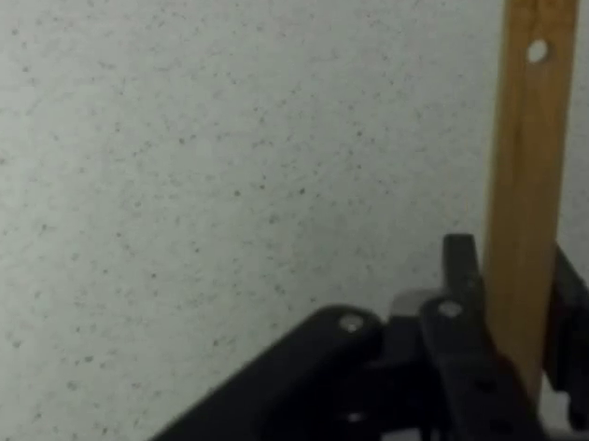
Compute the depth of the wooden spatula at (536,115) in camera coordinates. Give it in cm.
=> In this image, the depth of the wooden spatula at (536,115) is roughly 12.4 centimetres.
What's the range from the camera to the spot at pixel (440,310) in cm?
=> The range from the camera to the spot at pixel (440,310) is 12.6 centimetres.
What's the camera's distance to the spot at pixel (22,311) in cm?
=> The scene depth at the spot at pixel (22,311) is 24.0 centimetres.
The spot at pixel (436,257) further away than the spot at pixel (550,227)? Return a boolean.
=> true
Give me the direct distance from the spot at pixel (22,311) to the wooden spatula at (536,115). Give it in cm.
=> A straight line from the spot at pixel (22,311) to the wooden spatula at (536,115) would be 18.5 centimetres long.
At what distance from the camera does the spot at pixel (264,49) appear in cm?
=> The spot at pixel (264,49) sits 29.1 centimetres from the camera.
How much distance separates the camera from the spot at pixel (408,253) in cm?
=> The spot at pixel (408,253) appears at a camera distance of 29.8 centimetres.
